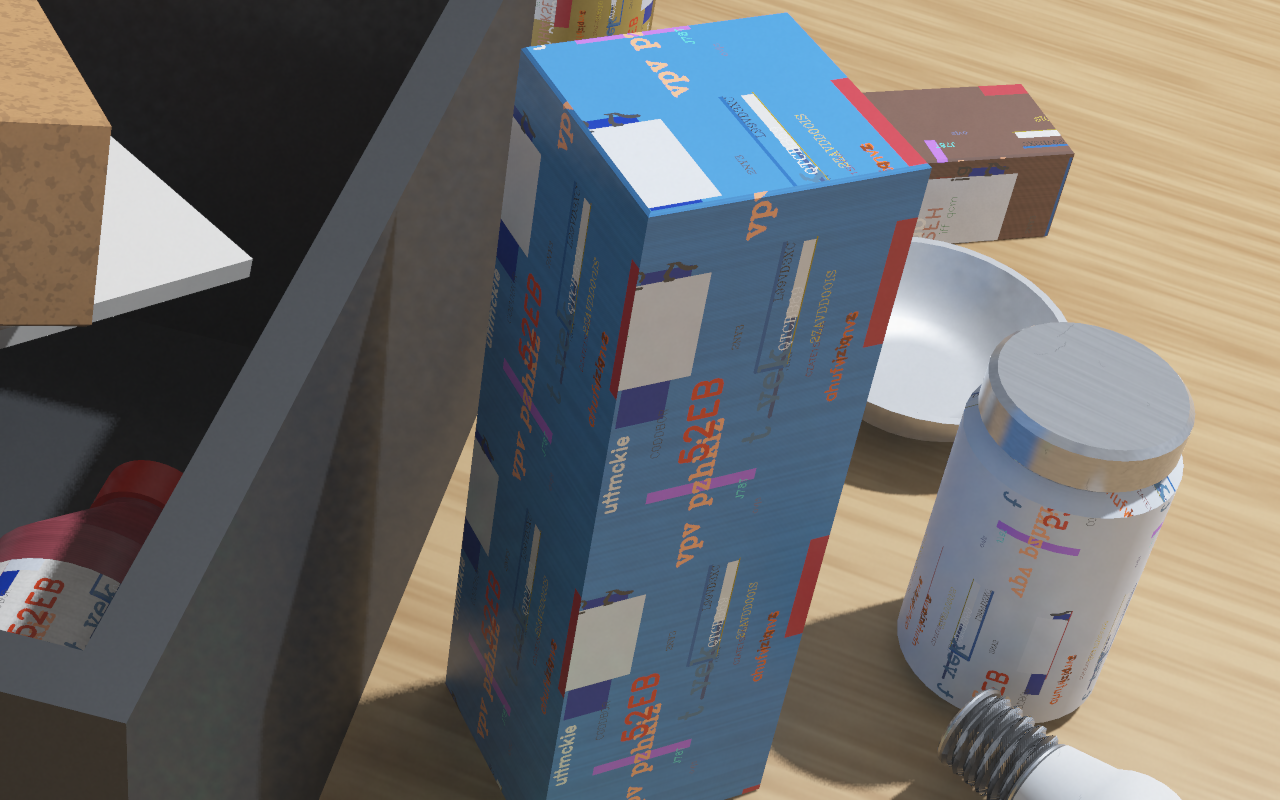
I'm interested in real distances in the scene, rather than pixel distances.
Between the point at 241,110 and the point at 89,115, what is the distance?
192 millimetres

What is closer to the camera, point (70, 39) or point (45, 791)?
point (45, 791)

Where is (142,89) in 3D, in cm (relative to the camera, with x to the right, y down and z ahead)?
(-14.7, -9.2, 62.4)

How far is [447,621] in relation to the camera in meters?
0.606

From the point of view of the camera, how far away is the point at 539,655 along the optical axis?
20.29 inches

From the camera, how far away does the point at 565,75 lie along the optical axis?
0.447 metres

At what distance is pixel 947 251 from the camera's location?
0.733 metres

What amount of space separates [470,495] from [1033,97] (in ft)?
1.377

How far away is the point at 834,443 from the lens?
0.488m

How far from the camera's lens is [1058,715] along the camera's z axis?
0.601 metres

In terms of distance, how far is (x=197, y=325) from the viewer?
67.8cm

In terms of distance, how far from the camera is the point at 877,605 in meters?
0.635

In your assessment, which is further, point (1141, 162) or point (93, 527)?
point (1141, 162)

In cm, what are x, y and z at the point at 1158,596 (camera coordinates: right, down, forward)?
(16.1, 6.1, 65.5)

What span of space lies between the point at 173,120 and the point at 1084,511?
290 millimetres

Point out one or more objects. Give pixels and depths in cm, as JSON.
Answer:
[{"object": "jar", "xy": [1045, 517], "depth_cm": 54.8}]

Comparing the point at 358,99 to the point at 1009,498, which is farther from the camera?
the point at 358,99
